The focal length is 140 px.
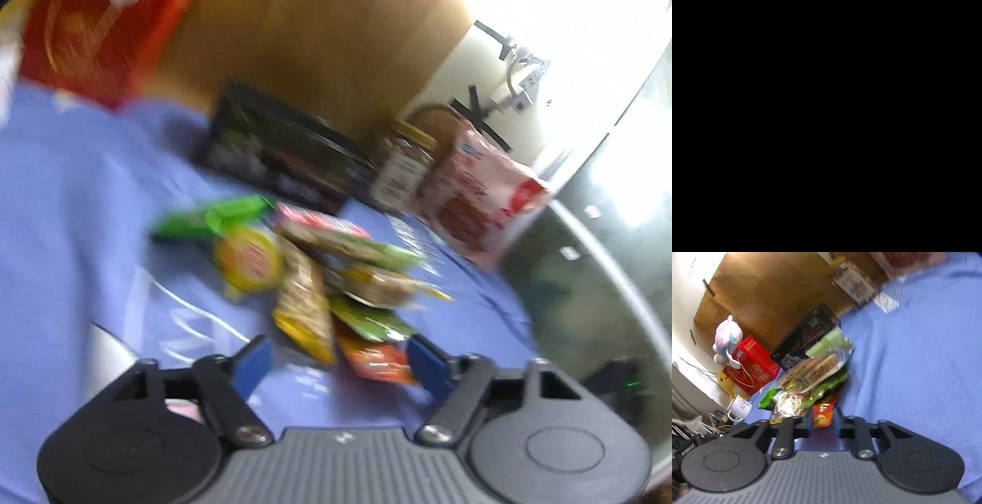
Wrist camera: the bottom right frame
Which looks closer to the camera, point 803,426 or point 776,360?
point 803,426

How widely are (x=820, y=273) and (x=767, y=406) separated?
1.414 feet

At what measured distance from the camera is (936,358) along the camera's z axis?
0.361 feet

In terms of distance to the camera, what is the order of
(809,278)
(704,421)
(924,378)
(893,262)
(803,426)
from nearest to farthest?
(803,426) → (924,378) → (893,262) → (809,278) → (704,421)

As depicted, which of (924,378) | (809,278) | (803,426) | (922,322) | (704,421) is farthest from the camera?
(704,421)

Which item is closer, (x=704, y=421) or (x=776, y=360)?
(x=776, y=360)

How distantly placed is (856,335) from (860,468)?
24.8 cm

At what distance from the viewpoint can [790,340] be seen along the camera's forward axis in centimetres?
35.7

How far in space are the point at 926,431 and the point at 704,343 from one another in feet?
3.000

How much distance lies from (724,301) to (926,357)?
689mm

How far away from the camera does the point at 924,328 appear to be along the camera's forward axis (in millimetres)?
140

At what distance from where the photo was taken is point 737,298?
446 millimetres

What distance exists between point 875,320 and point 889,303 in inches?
2.51

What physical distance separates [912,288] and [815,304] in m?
0.346

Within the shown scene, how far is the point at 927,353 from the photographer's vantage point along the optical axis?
122 millimetres

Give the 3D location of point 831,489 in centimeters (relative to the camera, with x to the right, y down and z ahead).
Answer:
(0.3, 3.7, 3.6)

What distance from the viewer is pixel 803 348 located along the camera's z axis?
0.366m

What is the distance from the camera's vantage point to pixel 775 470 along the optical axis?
0.044 m

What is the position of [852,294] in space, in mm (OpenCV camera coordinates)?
(80, -224, 347)

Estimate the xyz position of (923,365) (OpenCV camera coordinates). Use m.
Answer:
(0.101, -0.011, 0.119)

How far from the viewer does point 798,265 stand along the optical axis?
371mm

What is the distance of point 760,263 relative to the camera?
356 mm
